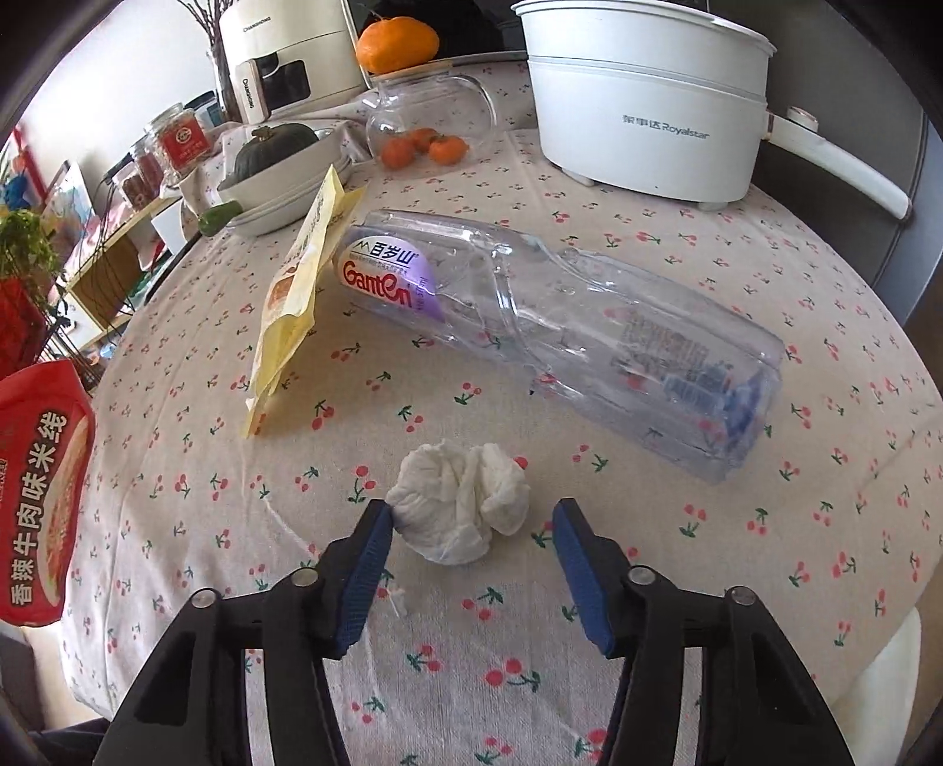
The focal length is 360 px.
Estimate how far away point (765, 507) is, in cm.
11.0
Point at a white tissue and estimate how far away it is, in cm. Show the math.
Pixel: (449, 495)
Edges: (402, 536), (510, 458)
Apparent size = √((510 − 402)² + (536 − 458)²) = 133 px
Real size ≈ 4.5 cm
Distance = focal length × real size ÷ apparent size = 360 × 4.5 ÷ 133 = 12.2 cm
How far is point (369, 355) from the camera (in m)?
0.187
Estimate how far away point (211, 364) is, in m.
0.210
